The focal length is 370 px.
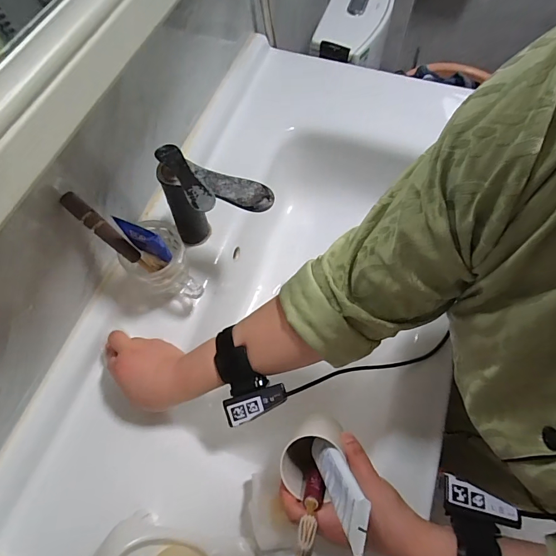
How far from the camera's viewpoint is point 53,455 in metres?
0.47

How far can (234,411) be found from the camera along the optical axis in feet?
1.32

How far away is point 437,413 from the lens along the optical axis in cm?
45.5

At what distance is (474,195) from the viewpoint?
0.787 feet

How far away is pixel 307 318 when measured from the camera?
0.37 m

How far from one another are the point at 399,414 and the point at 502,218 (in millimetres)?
317

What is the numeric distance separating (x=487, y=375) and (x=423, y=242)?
0.12 meters

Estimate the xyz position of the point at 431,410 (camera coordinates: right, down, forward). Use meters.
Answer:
(0.191, 0.165, 0.458)

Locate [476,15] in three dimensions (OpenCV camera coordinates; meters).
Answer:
(0.719, -0.948, 1.345)

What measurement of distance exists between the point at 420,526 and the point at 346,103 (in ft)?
2.26

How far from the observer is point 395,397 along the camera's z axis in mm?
474

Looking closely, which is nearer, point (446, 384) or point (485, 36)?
point (446, 384)

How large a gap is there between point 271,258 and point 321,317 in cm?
40.0

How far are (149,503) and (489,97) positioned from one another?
1.872 feet

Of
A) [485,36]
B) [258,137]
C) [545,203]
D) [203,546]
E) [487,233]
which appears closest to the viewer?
[545,203]

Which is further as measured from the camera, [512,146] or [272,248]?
[272,248]

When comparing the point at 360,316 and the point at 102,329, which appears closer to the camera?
the point at 360,316

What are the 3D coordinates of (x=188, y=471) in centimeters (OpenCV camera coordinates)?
(-12.6, 27.4, 52.5)

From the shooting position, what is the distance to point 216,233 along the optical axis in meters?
0.70

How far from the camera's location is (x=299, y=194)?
71.6 cm

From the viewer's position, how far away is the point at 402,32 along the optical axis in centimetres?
127.7

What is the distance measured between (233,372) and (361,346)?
0.468 feet

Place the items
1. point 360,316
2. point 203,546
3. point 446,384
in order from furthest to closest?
point 446,384
point 203,546
point 360,316
